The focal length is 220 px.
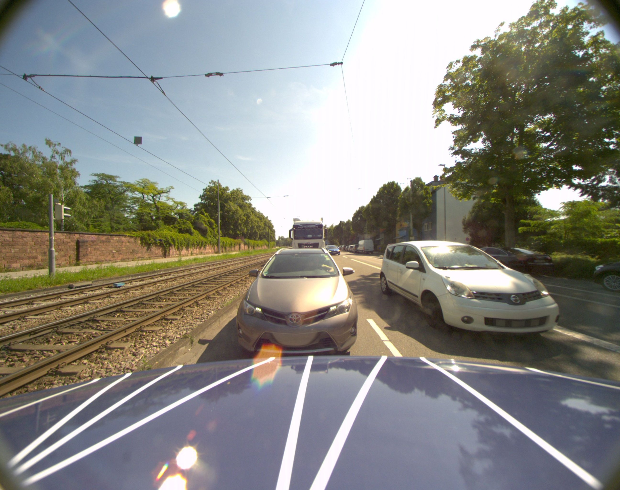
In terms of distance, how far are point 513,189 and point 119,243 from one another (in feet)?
90.1

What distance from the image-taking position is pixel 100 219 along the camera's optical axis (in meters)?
64.0

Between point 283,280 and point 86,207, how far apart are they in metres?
36.4

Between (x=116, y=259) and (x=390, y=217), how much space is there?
37.4 metres

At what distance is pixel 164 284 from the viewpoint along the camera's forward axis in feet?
30.2

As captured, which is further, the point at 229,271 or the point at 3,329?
the point at 229,271

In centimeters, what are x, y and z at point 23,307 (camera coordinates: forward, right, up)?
(589, -778, -162)

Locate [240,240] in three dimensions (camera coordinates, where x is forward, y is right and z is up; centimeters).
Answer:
(4771, -1559, 150)

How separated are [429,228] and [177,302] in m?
34.9

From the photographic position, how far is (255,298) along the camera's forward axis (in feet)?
10.4

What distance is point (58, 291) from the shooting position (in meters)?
7.36

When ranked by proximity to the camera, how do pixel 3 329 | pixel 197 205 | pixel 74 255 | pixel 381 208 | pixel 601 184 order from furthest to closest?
pixel 197 205 → pixel 381 208 → pixel 601 184 → pixel 74 255 → pixel 3 329

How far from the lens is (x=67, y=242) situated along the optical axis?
12915mm

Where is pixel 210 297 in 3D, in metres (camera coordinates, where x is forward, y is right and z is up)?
(6.92, -3.20, -1.59)

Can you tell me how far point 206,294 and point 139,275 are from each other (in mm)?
5829

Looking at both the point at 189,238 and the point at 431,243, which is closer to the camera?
the point at 189,238

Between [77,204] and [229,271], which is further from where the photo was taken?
[77,204]

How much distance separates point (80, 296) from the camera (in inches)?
286

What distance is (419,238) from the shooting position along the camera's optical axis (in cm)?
3185

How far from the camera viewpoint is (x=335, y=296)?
326 cm

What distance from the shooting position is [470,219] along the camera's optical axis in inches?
798

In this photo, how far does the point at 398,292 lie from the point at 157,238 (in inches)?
864

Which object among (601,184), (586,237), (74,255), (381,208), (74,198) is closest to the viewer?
(74,255)
